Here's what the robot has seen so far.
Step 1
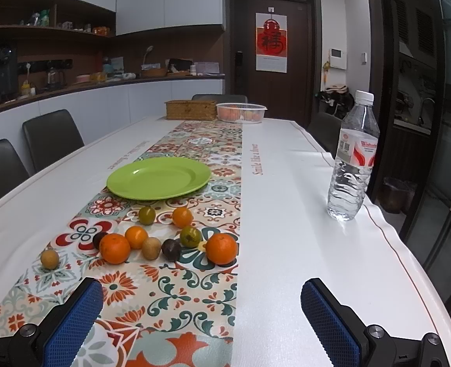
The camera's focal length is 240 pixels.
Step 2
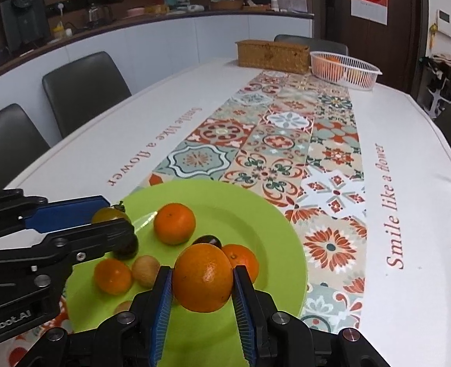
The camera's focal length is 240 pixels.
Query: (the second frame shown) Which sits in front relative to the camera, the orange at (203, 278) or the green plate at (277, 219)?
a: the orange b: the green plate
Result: a
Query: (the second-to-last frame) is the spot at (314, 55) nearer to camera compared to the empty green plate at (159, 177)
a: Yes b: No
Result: b
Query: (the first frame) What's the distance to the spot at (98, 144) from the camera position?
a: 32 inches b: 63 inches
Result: a
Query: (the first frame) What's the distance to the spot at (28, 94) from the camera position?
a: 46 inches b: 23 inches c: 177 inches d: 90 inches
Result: a
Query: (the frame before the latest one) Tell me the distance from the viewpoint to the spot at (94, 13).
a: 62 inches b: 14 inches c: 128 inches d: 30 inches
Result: a
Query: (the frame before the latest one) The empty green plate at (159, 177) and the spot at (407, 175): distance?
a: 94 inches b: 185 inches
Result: a
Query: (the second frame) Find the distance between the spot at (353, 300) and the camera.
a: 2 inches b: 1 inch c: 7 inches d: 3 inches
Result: c
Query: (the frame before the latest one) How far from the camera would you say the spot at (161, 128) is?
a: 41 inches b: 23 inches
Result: a
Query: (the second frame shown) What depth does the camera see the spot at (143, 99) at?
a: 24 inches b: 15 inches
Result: a
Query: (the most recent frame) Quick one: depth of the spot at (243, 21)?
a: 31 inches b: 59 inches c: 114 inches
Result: b
